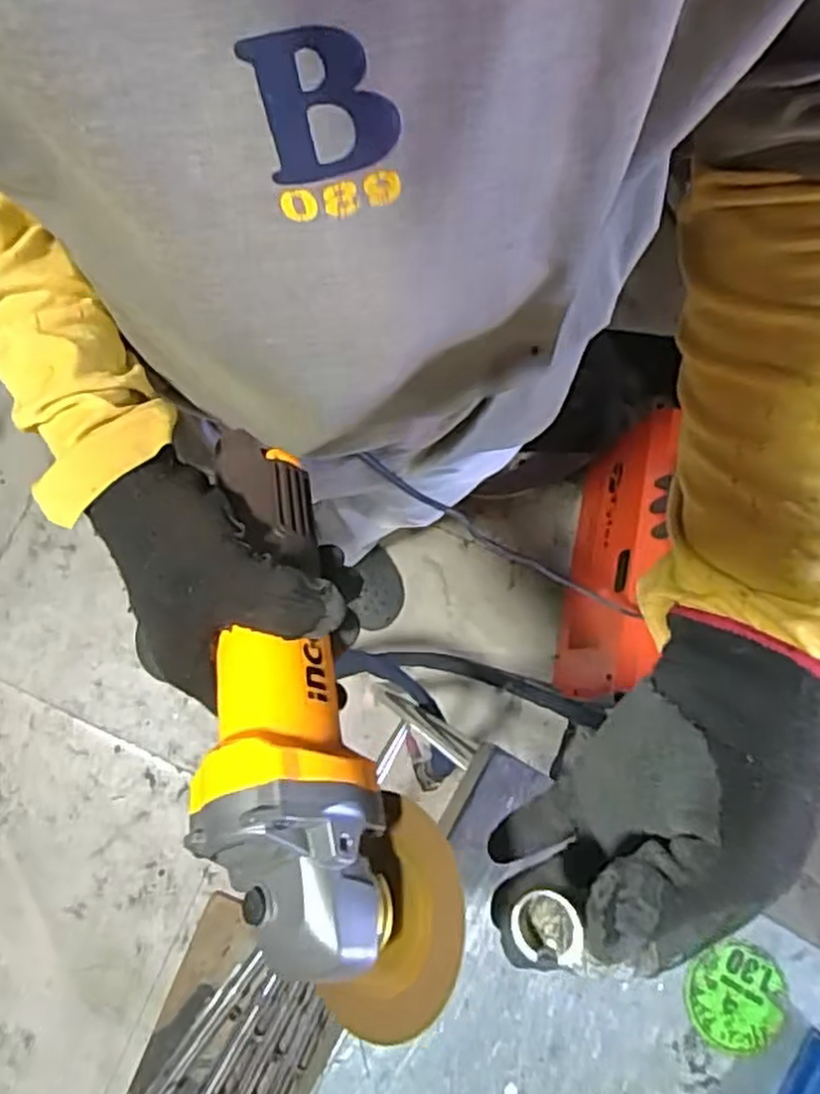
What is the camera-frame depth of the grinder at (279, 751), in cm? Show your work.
Edges: (259, 452), (459, 970)
Physical size across the view ≈ 26.1 cm
Size in the image = √((459 − 259)² + (970 − 452)²) = 555 px
Focal length ≈ 740 px
Depth = focal length × physical size / size in the image = 740 × 26.1 / 555 = 34.8 cm
